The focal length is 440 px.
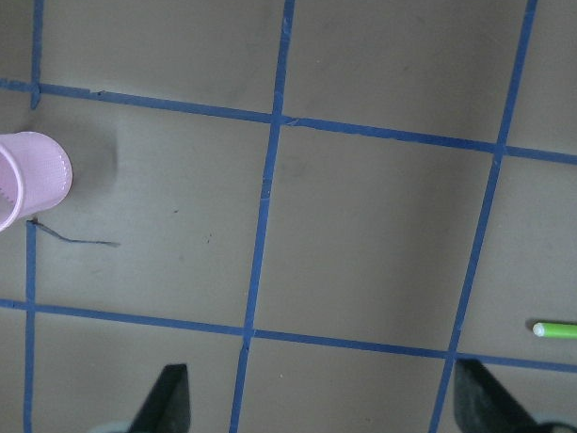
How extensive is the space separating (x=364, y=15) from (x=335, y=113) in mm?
98

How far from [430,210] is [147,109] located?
0.317 metres

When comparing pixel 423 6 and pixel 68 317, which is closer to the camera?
pixel 423 6

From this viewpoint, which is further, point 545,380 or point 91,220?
point 545,380

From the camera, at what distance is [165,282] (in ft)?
1.600

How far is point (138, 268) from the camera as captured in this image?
484 millimetres

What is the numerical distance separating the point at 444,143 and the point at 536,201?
4.82 inches

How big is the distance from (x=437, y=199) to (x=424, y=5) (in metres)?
0.196

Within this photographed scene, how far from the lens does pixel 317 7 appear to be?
430 millimetres

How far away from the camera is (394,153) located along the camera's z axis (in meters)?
0.461

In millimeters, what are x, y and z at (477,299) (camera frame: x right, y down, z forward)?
(214, 94, 498)

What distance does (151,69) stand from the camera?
0.439m

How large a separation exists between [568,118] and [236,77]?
34.7cm

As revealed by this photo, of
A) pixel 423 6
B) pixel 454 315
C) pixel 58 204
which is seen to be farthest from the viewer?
pixel 454 315

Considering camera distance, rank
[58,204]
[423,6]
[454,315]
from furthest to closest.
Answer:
[454,315] > [58,204] > [423,6]

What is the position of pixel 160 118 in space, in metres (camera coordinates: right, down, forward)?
(-0.132, -0.101, 0.450)

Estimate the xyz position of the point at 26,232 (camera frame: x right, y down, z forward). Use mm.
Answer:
(-284, 18, 473)

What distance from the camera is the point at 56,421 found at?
52.3 cm

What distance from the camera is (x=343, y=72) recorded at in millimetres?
443

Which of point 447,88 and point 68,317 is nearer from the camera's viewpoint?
point 447,88

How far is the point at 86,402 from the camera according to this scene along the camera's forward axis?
51.8cm

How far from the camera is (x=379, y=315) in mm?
500

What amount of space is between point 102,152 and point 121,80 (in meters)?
0.076
